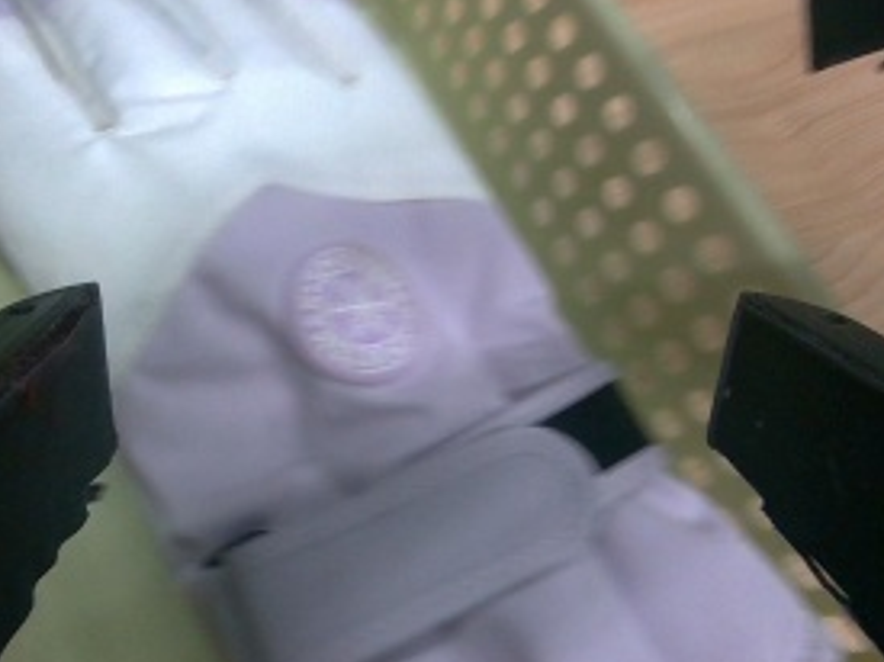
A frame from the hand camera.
Q1. Give an estimate of the distance between the stitched round badge @ column 358, row 310 and the soft white-and-lilac glove @ column 310, row 300.
A1. 1.0 cm

Q2. Can you estimate how wide the stitched round badge @ column 358, row 310 actually is?
A2. 2.8 cm

